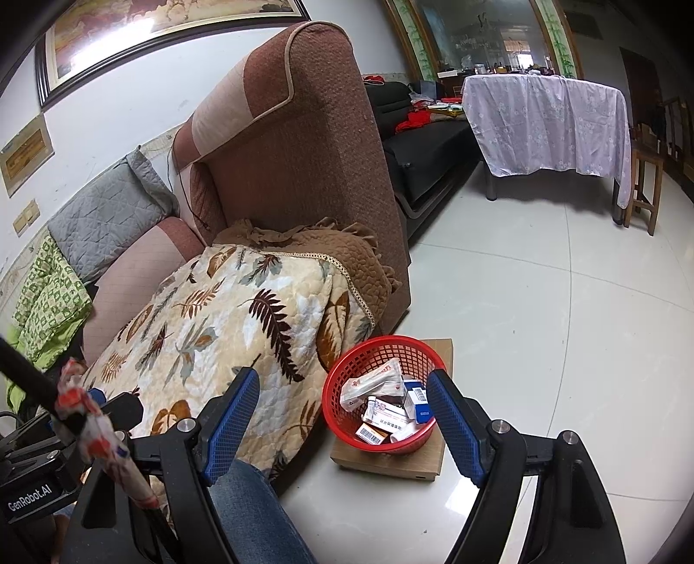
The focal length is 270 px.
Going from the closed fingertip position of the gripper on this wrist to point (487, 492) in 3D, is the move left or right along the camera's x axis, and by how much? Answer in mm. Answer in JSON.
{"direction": "right", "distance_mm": 37}

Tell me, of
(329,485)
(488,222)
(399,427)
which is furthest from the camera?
(488,222)

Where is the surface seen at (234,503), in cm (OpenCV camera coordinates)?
(-12.8, 24.0, 22.7)

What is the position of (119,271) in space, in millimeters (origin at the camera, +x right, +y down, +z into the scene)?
(-875, -113, 768)

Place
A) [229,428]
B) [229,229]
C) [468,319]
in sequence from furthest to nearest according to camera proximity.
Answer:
[229,229]
[468,319]
[229,428]

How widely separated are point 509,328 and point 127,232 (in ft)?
4.85

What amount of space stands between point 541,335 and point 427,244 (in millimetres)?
701

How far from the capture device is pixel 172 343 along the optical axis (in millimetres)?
512

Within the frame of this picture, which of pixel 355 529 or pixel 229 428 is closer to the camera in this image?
pixel 229 428

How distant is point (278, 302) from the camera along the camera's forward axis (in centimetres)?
48.6

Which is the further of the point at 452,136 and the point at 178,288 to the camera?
the point at 452,136

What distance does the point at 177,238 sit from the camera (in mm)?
906

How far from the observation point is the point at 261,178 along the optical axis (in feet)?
2.31

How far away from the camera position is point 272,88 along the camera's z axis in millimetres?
410

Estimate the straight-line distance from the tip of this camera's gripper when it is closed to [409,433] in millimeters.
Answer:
347

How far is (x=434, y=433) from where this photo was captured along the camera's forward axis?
0.47m

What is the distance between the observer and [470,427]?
0.241 feet

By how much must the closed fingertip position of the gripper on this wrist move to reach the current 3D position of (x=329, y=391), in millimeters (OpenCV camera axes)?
(-23, 119, 310)

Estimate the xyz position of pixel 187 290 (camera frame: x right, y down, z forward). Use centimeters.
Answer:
(-45.9, -3.0, 69.4)

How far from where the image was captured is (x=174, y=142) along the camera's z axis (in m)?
0.89

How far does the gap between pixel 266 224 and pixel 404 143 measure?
36.23 inches

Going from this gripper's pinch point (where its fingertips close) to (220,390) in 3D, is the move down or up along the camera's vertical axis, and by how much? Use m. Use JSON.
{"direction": "down", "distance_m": 0.111}

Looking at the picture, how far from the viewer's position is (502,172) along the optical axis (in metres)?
1.18

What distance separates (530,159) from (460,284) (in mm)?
906

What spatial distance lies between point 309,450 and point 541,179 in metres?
2.11

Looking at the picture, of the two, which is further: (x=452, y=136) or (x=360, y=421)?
(x=452, y=136)

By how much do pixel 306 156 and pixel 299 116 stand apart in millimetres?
102
